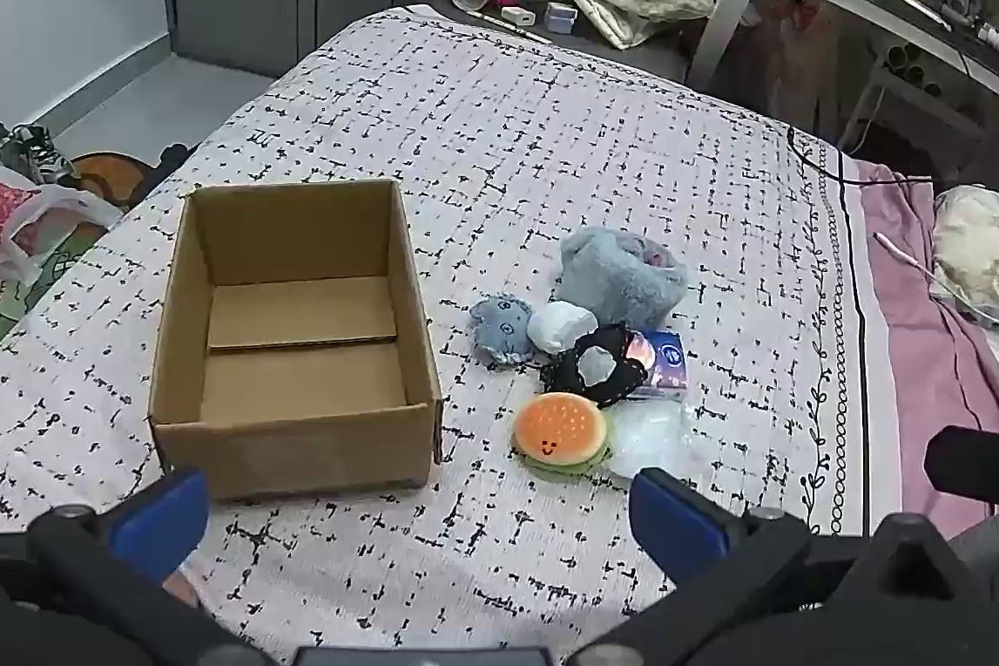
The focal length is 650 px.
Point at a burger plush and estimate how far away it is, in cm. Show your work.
Position in the image: (561, 431)
Endpoints: (512, 433), (609, 433)
Apparent size = 609 - 512 = 97 px
True size ≈ 6.0 cm
Depth = focal length · true size / apparent size = 650 · 6.0 / 97 = 40.2 cm
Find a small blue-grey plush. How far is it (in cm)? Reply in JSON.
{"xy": [501, 328], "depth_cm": 46.2}
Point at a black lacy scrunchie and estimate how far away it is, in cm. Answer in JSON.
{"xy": [596, 370], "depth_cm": 40.8}
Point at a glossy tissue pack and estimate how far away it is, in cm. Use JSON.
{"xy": [664, 360], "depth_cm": 43.1}
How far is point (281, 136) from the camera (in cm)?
63.2
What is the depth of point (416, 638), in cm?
33.7
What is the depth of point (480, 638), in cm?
32.9
